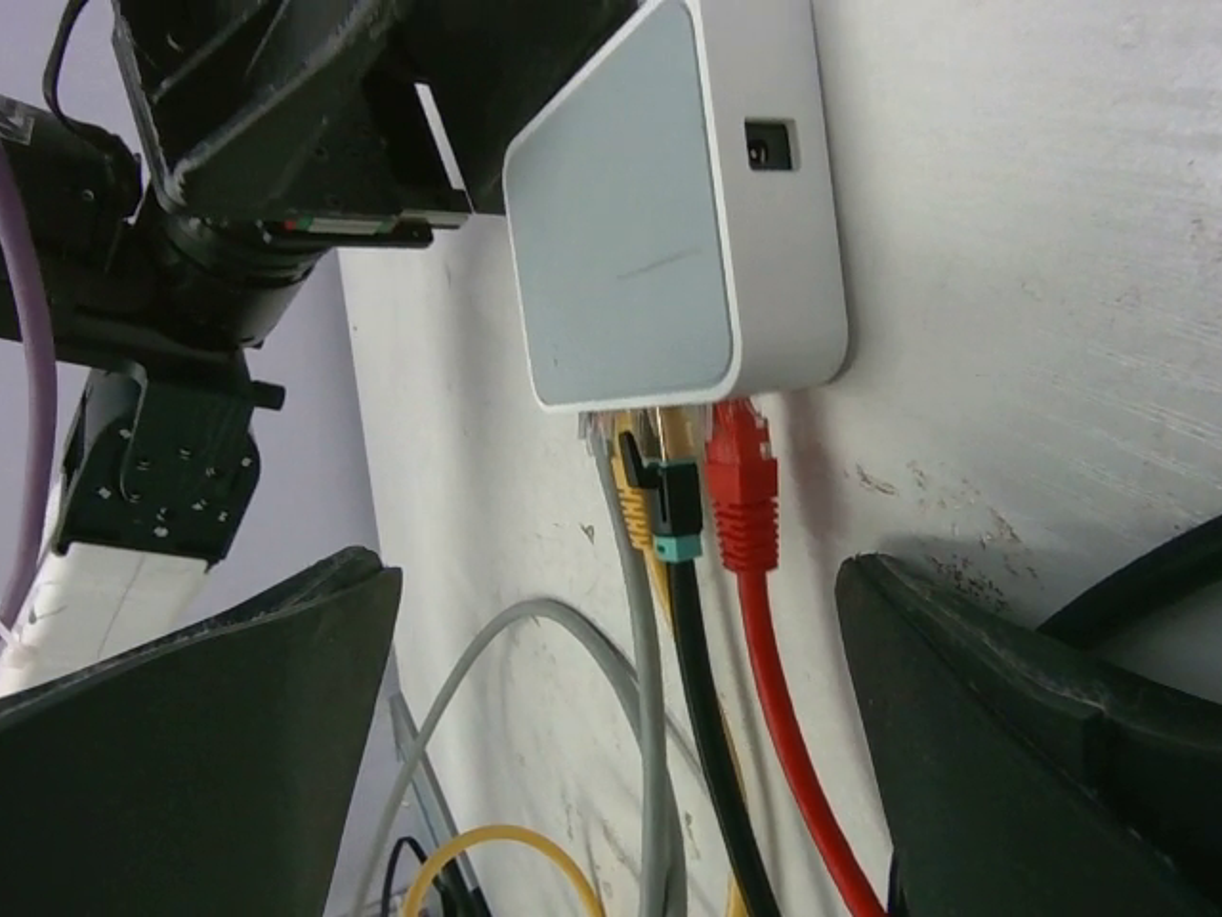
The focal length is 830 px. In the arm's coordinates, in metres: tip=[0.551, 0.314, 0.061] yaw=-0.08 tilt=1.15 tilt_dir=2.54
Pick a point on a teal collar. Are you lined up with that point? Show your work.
Teal collar: at (678, 547)
Going straight down, the gripper lands at: (728, 529)
Offset right in the picture ~ -0.017 m
Offset up in the picture ~ -0.011 m
Picture right, in the arm's axes = (cos(yaw), sin(yaw)) = (cos(-0.08), sin(-0.08)) = (0.997, -0.080)
Picture up, in the arm's axes = (-sin(yaw), cos(yaw)) = (0.080, 0.997)
Move = offset right * picture right + offset up * picture up = -0.017 * (0.997, -0.080) + (-0.011) * (0.080, 0.997) = (-0.018, -0.010) m
New position = tip + move = (0.551, 0.314) + (-0.018, -0.010) = (0.533, 0.304) m
Distance to move = sqrt((-0.018)**2 + (-0.010)**2) = 0.021 m
Lined up (within 0.02 m)? 0.021 >= 0.02, so no
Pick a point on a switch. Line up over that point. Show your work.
Switch: at (671, 213)
Going straight down, the gripper lands at: (728, 529)
Offset right in the picture ~ -0.015 m
Offset up in the picture ~ 0.058 m
Picture right, in the arm's axes = (cos(yaw), sin(yaw)) = (cos(-0.08), sin(-0.08)) = (0.997, -0.080)
Picture up, in the arm's axes = (-sin(yaw), cos(yaw)) = (0.080, 0.997)
Move = offset right * picture right + offset up * picture up = -0.015 * (0.997, -0.080) + 0.058 * (0.080, 0.997) = (-0.010, 0.059) m
New position = tip + move = (0.551, 0.314) + (-0.010, 0.059) = (0.541, 0.373) m
Distance to move = sqrt((-0.010)**2 + 0.059**2) = 0.060 m
Lined up already (within 0.02 m)? 0.060 >= 0.02, so no
